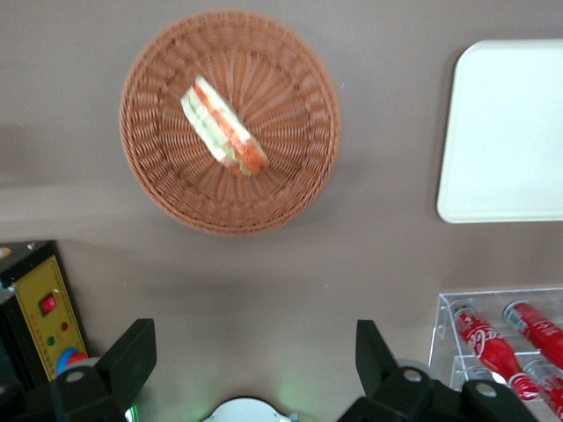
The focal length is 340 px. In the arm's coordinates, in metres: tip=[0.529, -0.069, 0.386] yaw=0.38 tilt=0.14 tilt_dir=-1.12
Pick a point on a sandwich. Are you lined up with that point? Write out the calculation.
Sandwich: pixel (224, 135)
Where the gripper would land: (271, 177)
Offset right in the picture ≈ -0.053 m
Offset up in the picture ≈ 0.069 m
Picture right, in the arm's axes = (cos(yaw), sin(yaw)) = (cos(0.38), sin(0.38)) = (0.929, 0.371)
Picture up, in the arm's axes = (-sin(yaw), cos(yaw)) = (-0.371, 0.929)
Move = offset right * picture right + offset up * picture up = -0.053 * (0.929, 0.371) + 0.069 * (-0.371, 0.929) = (-0.075, 0.044) m
New position = tip + move = (0.529, -0.069) + (-0.075, 0.044) = (0.454, -0.025) m
Distance to move = sqrt((-0.075)^2 + 0.044^2) = 0.087 m
Lined up (within 0.02 m)? 0.087 >= 0.02, so no
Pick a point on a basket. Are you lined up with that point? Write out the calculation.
Basket: pixel (157, 185)
Where the gripper would land: (271, 177)
Offset right in the picture ≈ -0.162 m
Offset up in the picture ≈ -0.003 m
Picture right, in the arm's axes = (cos(yaw), sin(yaw)) = (cos(0.38), sin(0.38)) = (0.929, 0.371)
Picture up, in the arm's axes = (-sin(yaw), cos(yaw)) = (-0.371, 0.929)
Move = offset right * picture right + offset up * picture up = -0.162 * (0.929, 0.371) + (-0.003) * (-0.371, 0.929) = (-0.149, -0.063) m
New position = tip + move = (0.529, -0.069) + (-0.149, -0.063) = (0.380, -0.132) m
Distance to move = sqrt((-0.149)^2 + (-0.063)^2) = 0.162 m
Lined up (within 0.02 m)? 0.162 >= 0.02, so no
